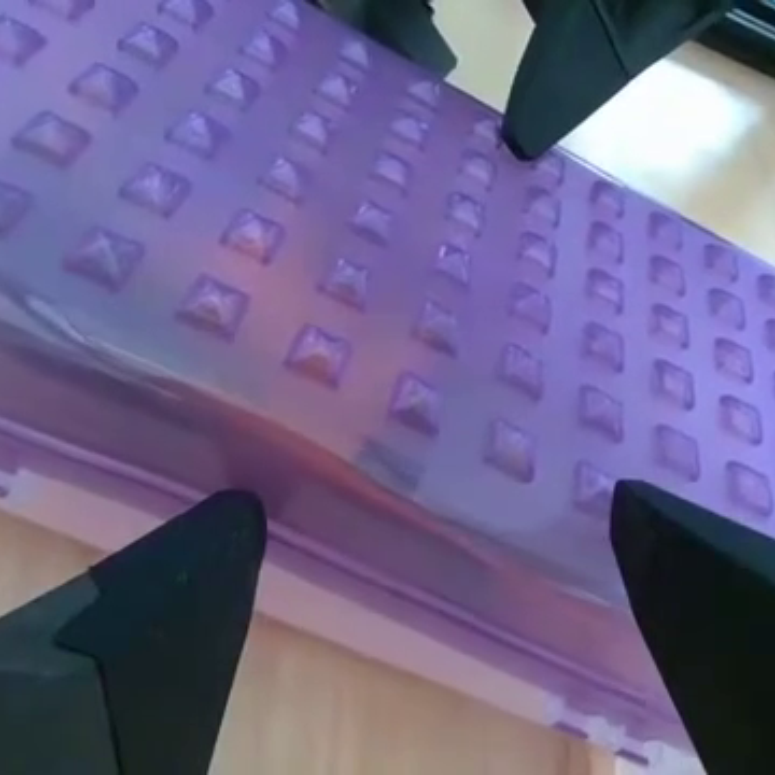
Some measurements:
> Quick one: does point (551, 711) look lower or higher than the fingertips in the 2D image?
lower
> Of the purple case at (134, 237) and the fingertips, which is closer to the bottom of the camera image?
the fingertips
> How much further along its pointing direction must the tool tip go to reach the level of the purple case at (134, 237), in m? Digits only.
0.014
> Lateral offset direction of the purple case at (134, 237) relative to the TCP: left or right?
left
